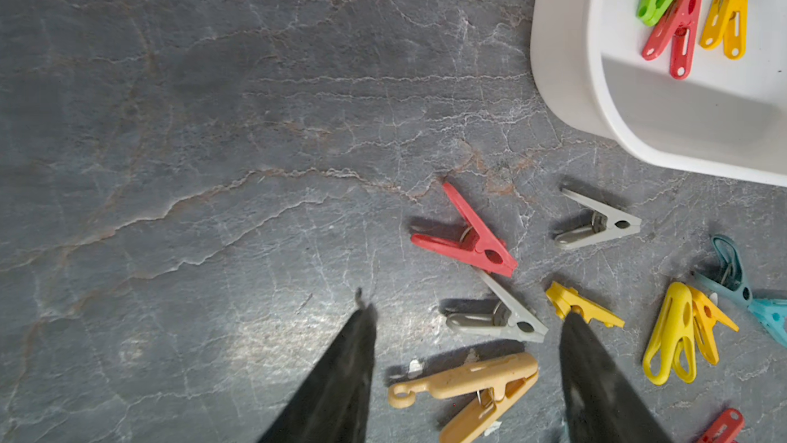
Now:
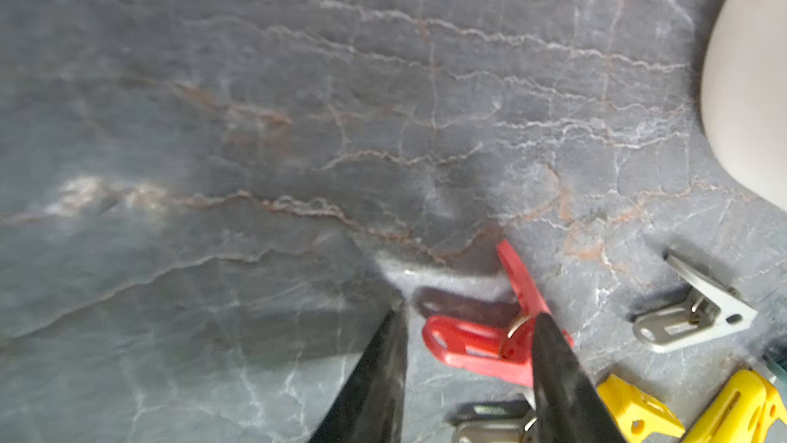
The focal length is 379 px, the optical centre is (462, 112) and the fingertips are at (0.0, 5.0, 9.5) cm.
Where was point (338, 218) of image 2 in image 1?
[356, 177]
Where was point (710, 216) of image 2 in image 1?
[585, 160]
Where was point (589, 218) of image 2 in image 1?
[497, 167]
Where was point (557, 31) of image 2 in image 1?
[446, 70]
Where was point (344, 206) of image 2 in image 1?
[358, 171]
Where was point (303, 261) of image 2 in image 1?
[343, 202]
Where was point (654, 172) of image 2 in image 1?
[531, 136]
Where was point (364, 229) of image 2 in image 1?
[370, 183]
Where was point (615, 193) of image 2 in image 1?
[509, 151]
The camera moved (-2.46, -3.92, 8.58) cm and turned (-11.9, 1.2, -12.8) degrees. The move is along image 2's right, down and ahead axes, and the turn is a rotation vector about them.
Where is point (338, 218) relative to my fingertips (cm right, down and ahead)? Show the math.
Same point in image 1: (356, 177)
Lens distortion: small
With the camera's turn undone = (356, 177) rotated by (11.9, -1.2, 12.8) degrees = (345, 73)
Disparity in y = 73 − 218 = -145 px
Pixels from centre = 73 − 112 = -39 px
Depth = (focal length × move down − pixels from centre × move ahead) / disparity = (379 × (-3.92) − (-39) × 8.58) / (-145) = (-1485.68 − (-334.62)) / (-145) = -1151.06 / (-145) = 7.9 cm
Right of the camera = (x − centre x) × depth / focal length = (338 − 462) × 7.9 / 379 = -2.6 cm
Down from the camera = (y − centre y) × depth / focal length = (218 − 112) × 7.9 / 379 = 2.2 cm
Offset = (right, down, depth) − fingertips = (-2.6, 2.2, 7.9) − (0.0, 5.0, 9.5) = (-2.6, -2.8, -1.6) cm
Between the fingers? no
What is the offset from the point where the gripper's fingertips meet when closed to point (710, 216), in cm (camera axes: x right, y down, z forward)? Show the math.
Same point in image 1: (585, 160)
Lens distortion: small
With the camera's turn undone = (585, 160) rotated by (11.9, -1.2, 12.8) degrees = (570, 106)
Disparity in x = 570 − 710 = -140 px
Pixels from centre = 570 − 462 = 108 px
Depth = (focal length × move right − pixels from centre × move ahead) / disparity = (379 × (-2.46) − 108 × 8.58) / (-140) = (-932.34 − 926.64) / (-140) = -1858.98 / (-140) = 13.3 cm
Right of the camera ≈ 8.7 cm
Down from the camera ≈ 3.4 cm
Offset = (right, down, depth) − fingertips = (8.7, 3.4, 13.3) − (0.0, 5.0, 9.5) = (8.7, -1.6, 3.8) cm
Between the fingers? no
